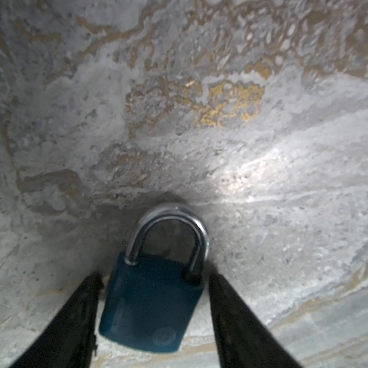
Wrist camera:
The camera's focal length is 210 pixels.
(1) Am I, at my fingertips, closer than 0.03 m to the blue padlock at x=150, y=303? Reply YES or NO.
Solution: YES
